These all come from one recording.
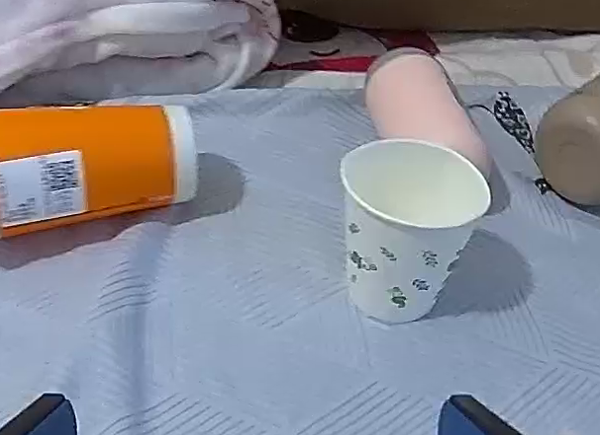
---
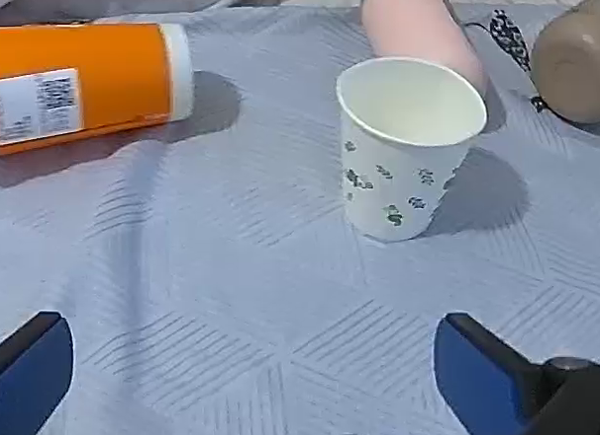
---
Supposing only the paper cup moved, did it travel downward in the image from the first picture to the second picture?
no

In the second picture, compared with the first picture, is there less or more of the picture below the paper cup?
more

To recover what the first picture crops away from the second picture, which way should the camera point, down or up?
down

